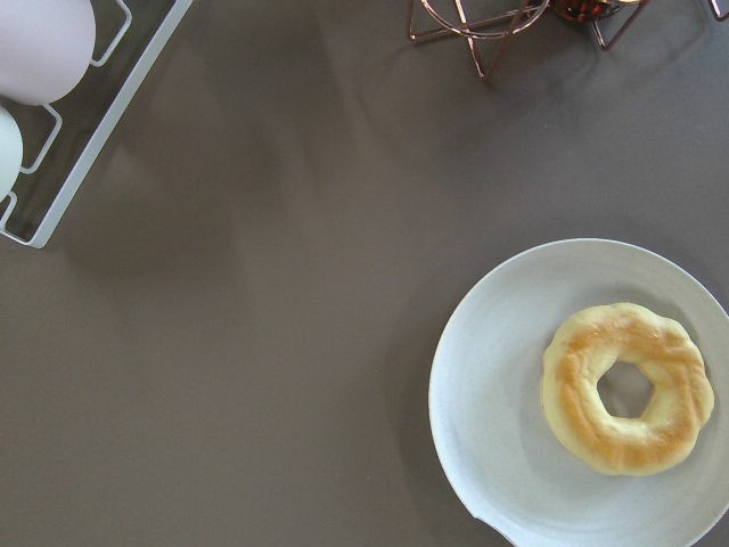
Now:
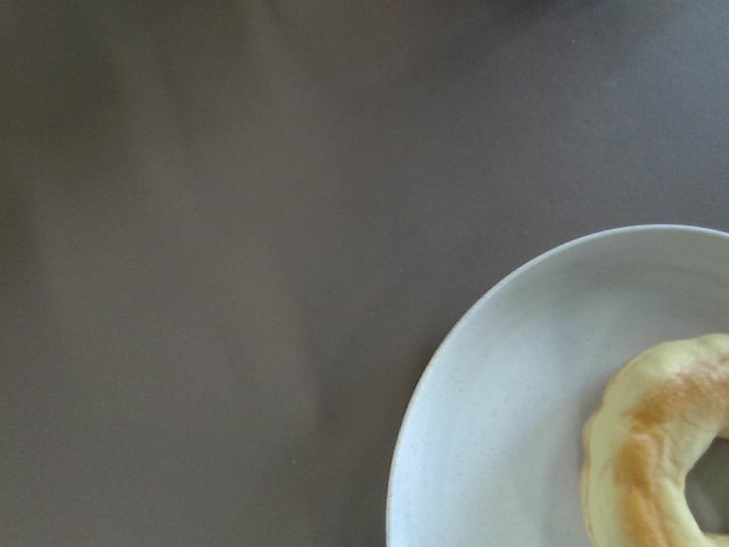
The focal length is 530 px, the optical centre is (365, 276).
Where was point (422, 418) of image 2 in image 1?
[448, 345]
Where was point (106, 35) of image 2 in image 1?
[271, 129]
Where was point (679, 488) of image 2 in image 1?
[592, 384]
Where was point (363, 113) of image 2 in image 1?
[417, 172]
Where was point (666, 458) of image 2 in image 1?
[585, 368]
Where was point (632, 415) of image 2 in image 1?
[566, 344]
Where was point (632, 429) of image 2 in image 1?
[566, 351]
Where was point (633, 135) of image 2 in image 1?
[582, 183]
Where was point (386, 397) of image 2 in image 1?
[429, 336]
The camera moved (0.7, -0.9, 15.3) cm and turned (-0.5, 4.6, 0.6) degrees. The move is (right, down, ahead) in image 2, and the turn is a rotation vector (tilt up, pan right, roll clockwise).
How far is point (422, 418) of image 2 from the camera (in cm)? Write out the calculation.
Match in image 1: (448, 345)
Lens distortion: small
With the camera's turn undone = (448, 345) rotated by (0.5, -4.6, -0.6) degrees = (405, 339)
Shift in y = 339 − 418 = -79 px
Pixels from centre = 339 − 276 = 63 px
Depth = (focal length × move down − pixels from centre × move ahead) / shift = (530 × (-0.9) − 63 × 15.3) / (-79) = (-477 − 963.9) / (-79) = -1440.9 / (-79) = 18.2 cm
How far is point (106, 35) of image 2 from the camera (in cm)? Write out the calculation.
Match in image 1: (271, 129)
Lens distortion: small
With the camera's turn undone = (271, 129) rotated by (0.5, -4.6, -0.6) degrees = (224, 123)
Shift in x = 224 − 106 = 118 px
Pixels from centre = 224 − 365 = -141 px
Depth = (focal length × move right − pixels from centre × move ahead) / shift = (530 × 0.7 − (-141) × 15.3) / 118 = (371 − (-2157.3)) / 118 = 2528.3 / 118 = 21.4 cm
